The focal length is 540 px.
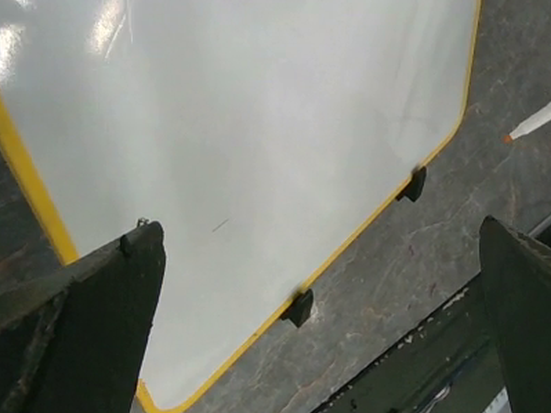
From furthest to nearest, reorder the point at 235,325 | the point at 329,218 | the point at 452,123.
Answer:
the point at 452,123 > the point at 329,218 > the point at 235,325

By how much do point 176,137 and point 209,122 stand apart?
0.018m

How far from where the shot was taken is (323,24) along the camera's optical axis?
0.263m

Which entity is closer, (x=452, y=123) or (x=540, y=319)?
(x=540, y=319)

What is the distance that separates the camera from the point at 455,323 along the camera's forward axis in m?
0.501

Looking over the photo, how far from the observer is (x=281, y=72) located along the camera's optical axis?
0.836 ft

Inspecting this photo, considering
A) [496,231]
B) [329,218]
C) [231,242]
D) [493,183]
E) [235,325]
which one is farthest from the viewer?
[493,183]

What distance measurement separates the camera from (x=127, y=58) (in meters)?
0.190

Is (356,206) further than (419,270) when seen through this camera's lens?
No

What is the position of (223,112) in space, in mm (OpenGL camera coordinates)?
(-23, 41, -238)

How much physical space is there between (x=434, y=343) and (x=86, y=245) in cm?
35.8

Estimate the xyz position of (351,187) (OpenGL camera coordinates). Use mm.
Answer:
(51, 13, -362)

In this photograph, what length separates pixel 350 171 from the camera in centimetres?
35.2

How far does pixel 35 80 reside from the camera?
16.9 cm

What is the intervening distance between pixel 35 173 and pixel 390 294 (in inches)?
13.14

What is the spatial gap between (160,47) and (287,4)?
0.228 ft

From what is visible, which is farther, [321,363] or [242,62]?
[321,363]

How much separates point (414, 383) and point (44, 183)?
0.372 m

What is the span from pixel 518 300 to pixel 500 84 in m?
0.528

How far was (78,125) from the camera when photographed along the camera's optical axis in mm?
188

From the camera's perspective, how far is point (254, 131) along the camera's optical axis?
0.854 ft

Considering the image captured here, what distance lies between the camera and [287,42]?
0.816 ft

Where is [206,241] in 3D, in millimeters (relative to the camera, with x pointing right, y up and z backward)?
(-33, -16, -270)
